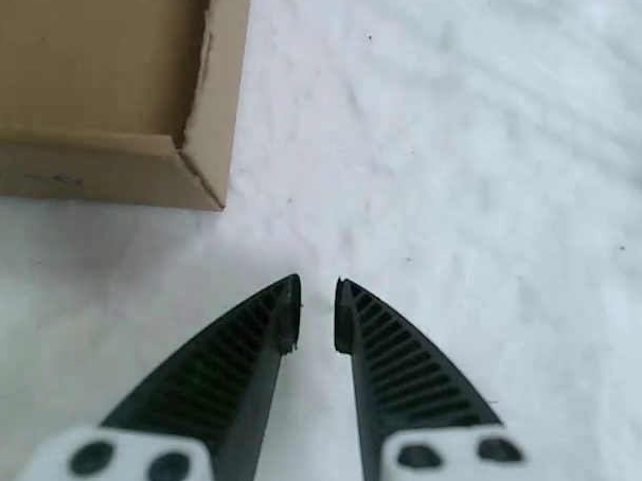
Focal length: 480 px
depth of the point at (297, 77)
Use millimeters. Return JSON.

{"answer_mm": 185}

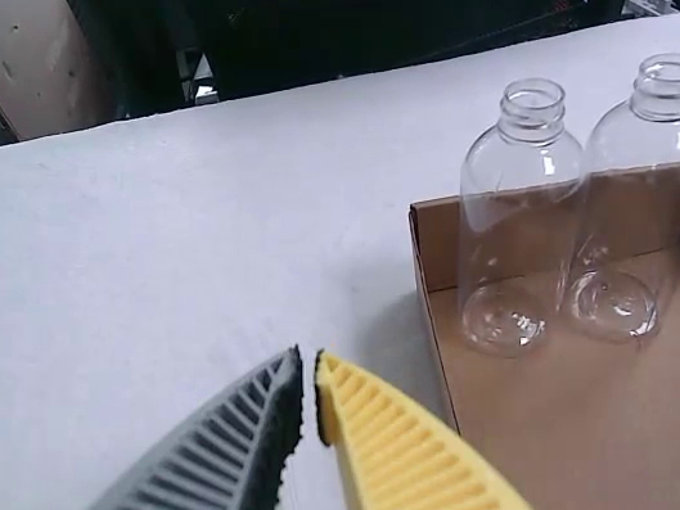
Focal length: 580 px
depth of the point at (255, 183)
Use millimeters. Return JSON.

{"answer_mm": 361}

